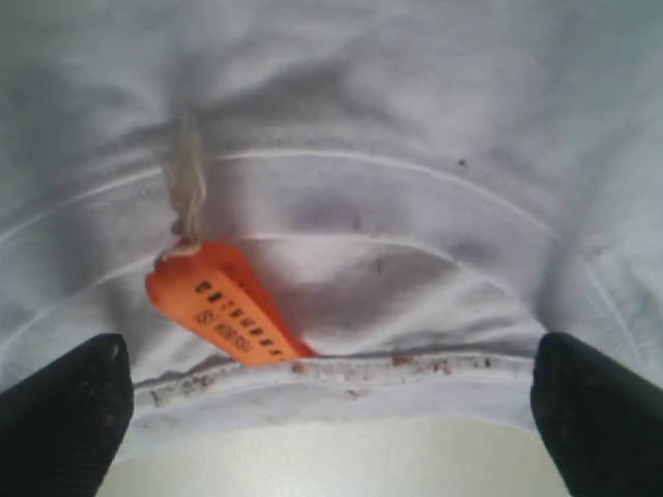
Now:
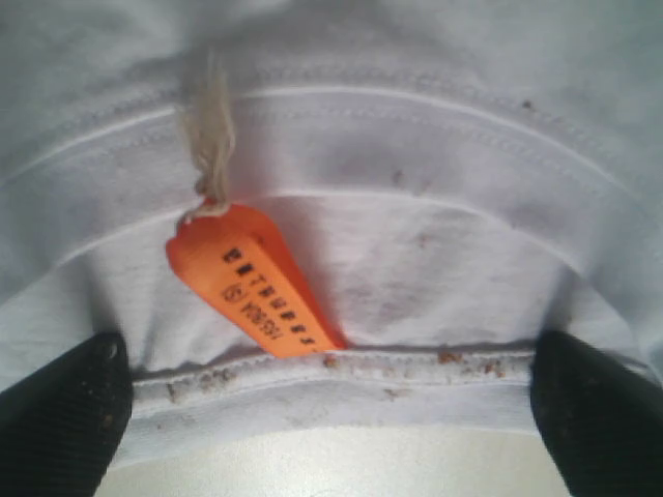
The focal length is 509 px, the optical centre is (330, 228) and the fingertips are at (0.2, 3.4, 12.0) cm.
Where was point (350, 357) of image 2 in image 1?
[315, 364]
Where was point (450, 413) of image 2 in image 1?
[405, 407]
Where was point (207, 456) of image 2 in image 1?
[190, 452]
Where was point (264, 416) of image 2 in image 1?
[241, 415]
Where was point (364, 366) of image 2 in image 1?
[328, 371]
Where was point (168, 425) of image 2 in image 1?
[153, 425]
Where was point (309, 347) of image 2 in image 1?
[277, 357]
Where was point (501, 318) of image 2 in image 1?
[445, 327]
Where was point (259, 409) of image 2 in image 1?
[236, 410]
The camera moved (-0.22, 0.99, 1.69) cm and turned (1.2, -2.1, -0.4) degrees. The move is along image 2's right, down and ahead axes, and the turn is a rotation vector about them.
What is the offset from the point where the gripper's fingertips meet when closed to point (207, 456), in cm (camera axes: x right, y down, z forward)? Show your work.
Same point in image 1: (190, 452)
Lens distortion: small
Corrected for the turn = (190, 452) rotated by (-1.2, 2.1, 0.4) degrees = (207, 462)
Parallax in y = 462 - 456 = 6 px, too small to triangulate
Depth by eye ≈ 13.1 cm
Right of the camera = (x - centre x) * depth / focal length = (207 - 330) * 13.1 / 509 = -3.2 cm
Down from the camera = (y - centre y) * depth / focal length = (456 - 228) * 13.1 / 509 = 5.9 cm
From the fingertips = (right, down, depth) - fingertips = (-3.2, 5.9, 13.1) - (0.2, 3.4, 12.0) = (-3.4, 2.5, 1.1) cm
Between the fingers? no
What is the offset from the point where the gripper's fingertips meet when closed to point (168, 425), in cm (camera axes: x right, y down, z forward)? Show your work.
Same point in image 1: (153, 425)
Lens distortion: small
Corrected for the turn = (153, 425) rotated by (-1.2, 2.1, 0.4) degrees = (171, 434)
Parallax in y = 434 - 425 = 9 px, too small to triangulate
Depth by eye ≈ 12.4 cm
Right of the camera = (x - centre x) * depth / focal length = (168 - 330) * 12.4 / 509 = -3.9 cm
Down from the camera = (y - centre y) * depth / focal length = (425 - 228) * 12.4 / 509 = 4.8 cm
From the fingertips = (right, down, depth) - fingertips = (-3.9, 4.8, 12.4) - (0.2, 3.4, 12.0) = (-4.1, 1.4, 0.4) cm
Between the fingers? maybe
